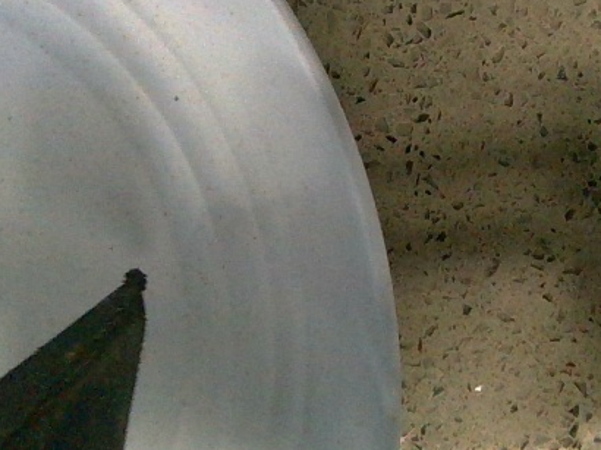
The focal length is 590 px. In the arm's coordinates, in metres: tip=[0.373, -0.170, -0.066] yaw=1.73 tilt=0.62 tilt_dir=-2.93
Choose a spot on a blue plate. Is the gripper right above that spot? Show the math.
Blue plate: pixel (46, 101)
Going straight down, the gripper lands at: (368, 299)
Offset right in the image ≈ -0.063 m
Offset up in the image ≈ 0.035 m
Image right, in the arm's axes = (cos(yaw), sin(yaw)) = (cos(1.73), sin(1.73)) = (-0.159, 0.987)
Image up, in the arm's axes = (-sin(yaw), cos(yaw)) = (-0.987, -0.159)
Move = offset right × image right + offset up × image up = -0.063 × (-0.159, 0.987) + 0.035 × (-0.987, -0.159) = (-0.025, -0.068) m
Goal = tip + move = (0.373, -0.170) + (-0.025, -0.068) = (0.348, -0.238) m
Length of the move = √((-0.025)² + (-0.068)²) = 0.072 m
Lined up (within 0.02 m)? 0.072 ≥ 0.02, so no
